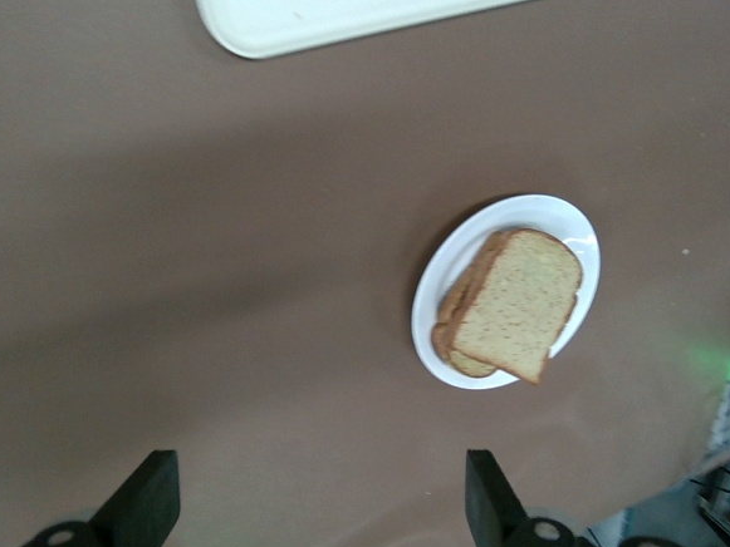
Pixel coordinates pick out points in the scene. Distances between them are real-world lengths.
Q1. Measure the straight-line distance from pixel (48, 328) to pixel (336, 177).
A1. It comes to 26.2 cm.

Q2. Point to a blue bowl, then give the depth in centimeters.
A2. I can't tell, because I don't see any blue bowl.

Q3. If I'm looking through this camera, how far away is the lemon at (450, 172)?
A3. I don't see any lemon in this image.

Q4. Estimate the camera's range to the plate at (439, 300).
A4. 49.0 cm or so.

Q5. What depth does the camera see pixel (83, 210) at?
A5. Approximately 35.7 cm.

